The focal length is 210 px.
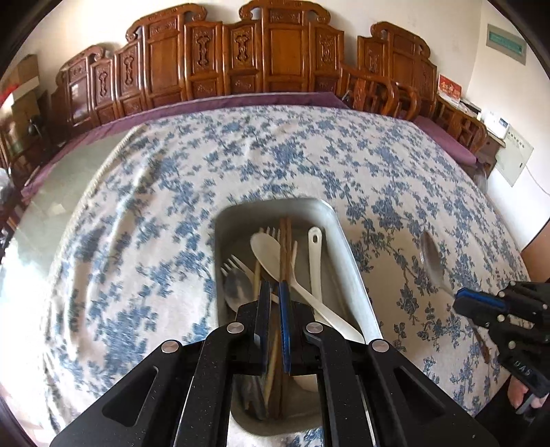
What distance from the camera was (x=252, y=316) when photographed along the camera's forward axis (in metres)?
0.090

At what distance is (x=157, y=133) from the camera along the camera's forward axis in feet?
1.454

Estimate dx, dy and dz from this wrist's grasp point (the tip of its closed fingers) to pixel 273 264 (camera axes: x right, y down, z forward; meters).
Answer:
(-0.001, -0.004, 0.081)

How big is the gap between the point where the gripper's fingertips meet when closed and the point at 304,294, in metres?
0.075

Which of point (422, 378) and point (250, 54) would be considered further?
point (250, 54)

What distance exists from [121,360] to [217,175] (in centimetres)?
29.9

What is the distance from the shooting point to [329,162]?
36.3cm

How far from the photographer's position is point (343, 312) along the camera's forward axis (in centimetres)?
20.0

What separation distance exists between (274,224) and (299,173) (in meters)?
0.138

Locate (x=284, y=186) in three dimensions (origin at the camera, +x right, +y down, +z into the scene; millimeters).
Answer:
(14, -72, 315)

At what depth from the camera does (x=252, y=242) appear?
21.8 centimetres

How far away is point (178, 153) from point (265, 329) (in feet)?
1.334

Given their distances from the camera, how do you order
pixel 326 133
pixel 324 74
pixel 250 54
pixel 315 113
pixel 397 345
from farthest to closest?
pixel 324 74, pixel 250 54, pixel 315 113, pixel 326 133, pixel 397 345

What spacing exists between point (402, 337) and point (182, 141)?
526 millimetres

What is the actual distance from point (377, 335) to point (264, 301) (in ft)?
0.341

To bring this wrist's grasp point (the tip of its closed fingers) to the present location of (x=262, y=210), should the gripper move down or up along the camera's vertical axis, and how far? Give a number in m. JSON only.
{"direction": "up", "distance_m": 0.060}

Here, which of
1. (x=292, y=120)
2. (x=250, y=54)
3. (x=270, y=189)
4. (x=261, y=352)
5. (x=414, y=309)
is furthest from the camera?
(x=250, y=54)

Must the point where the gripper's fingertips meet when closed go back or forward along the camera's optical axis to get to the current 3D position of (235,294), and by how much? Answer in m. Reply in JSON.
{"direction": "forward", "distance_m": 0.065}

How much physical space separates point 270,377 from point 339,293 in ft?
0.364

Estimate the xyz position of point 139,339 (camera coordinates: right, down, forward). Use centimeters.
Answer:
(-14.3, 11.1, 16.9)

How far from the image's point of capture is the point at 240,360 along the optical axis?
0.066 meters

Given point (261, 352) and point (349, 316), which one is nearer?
point (261, 352)

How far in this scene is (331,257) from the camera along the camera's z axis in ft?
0.763

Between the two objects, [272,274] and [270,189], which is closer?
[272,274]

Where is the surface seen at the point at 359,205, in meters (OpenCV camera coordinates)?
(0.127, -0.042, 0.298)

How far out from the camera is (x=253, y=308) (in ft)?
0.312

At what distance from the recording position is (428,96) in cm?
99.9
